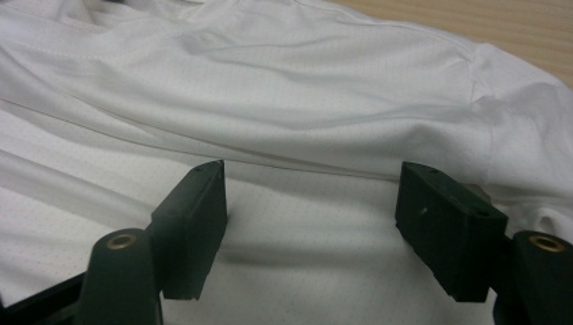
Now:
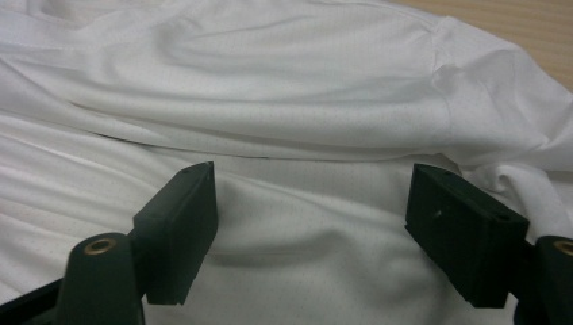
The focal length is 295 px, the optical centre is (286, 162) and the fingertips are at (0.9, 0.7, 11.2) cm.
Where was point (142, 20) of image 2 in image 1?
[166, 30]
